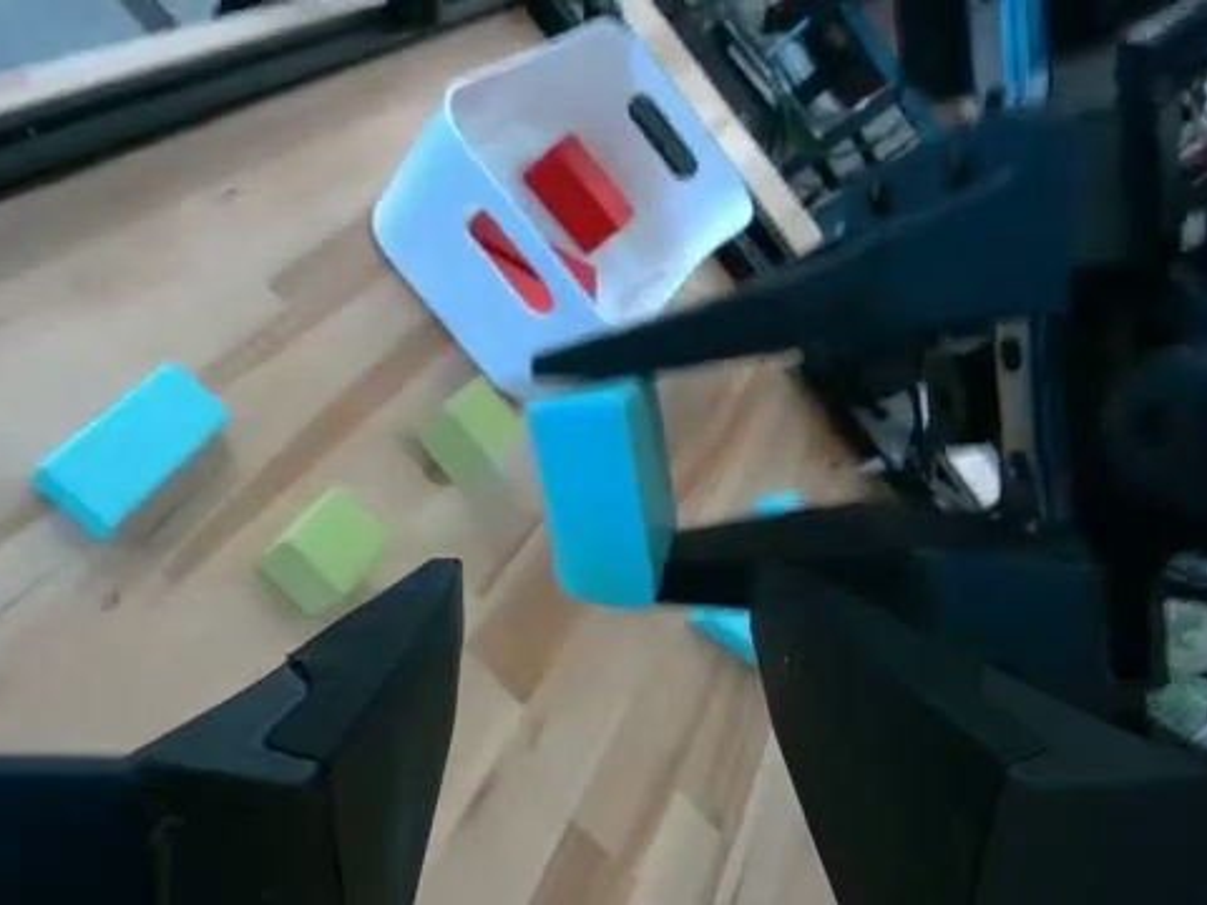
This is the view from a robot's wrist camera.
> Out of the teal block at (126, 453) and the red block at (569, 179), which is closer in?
teal block
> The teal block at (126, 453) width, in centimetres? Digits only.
3.1
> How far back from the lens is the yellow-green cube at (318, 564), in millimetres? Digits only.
272
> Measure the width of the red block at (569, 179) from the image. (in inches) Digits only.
1.5
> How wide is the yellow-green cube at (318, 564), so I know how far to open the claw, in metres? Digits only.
0.040
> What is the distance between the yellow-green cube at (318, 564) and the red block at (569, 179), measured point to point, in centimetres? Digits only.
27.9
